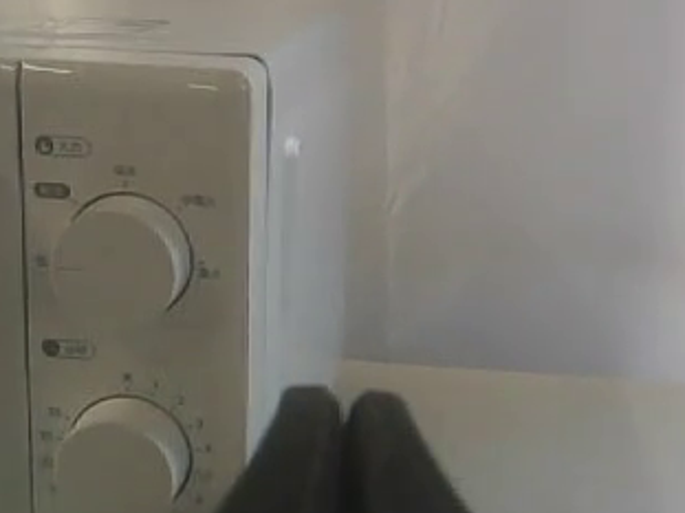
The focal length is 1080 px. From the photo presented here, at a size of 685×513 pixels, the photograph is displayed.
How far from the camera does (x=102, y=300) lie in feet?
1.185

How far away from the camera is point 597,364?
0.801 metres

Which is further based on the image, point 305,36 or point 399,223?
point 399,223

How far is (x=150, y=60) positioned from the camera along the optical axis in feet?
1.156

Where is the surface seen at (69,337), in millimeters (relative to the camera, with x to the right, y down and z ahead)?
(-94, 28, 379)

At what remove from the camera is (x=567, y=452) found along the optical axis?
2.201 ft

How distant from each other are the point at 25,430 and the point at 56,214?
86mm

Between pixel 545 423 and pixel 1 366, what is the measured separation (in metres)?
0.417

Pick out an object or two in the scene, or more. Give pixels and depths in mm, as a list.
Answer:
- white curtain (635, 29): 728 mm
- dial panel (131, 362): 381 mm

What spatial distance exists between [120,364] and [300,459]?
29.3cm

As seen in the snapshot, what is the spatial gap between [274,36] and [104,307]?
134mm

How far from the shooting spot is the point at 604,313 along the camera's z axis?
0.789 m

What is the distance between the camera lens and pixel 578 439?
69.1cm

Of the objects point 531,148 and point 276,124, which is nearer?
point 276,124

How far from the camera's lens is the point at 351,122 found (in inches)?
30.31

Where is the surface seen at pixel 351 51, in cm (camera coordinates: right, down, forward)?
(0.6, -14.4, 75.6)

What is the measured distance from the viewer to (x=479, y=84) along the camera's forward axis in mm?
752
